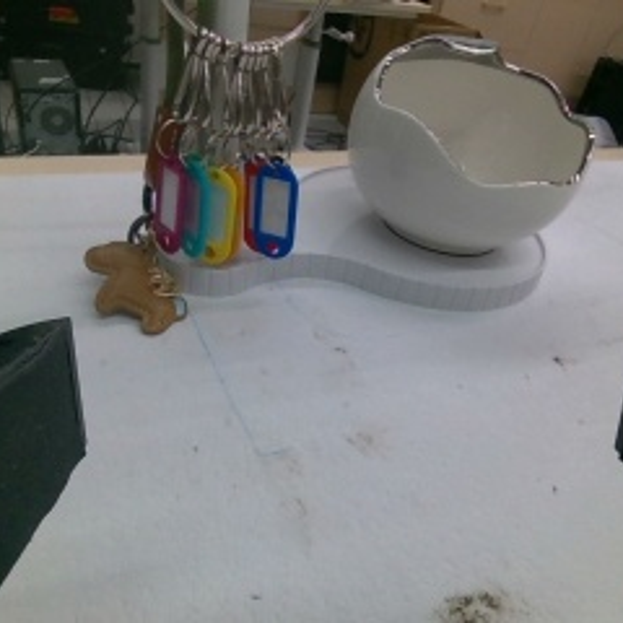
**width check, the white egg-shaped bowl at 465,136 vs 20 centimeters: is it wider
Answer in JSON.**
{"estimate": false}

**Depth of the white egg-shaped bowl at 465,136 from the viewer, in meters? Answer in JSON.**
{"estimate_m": 0.374}

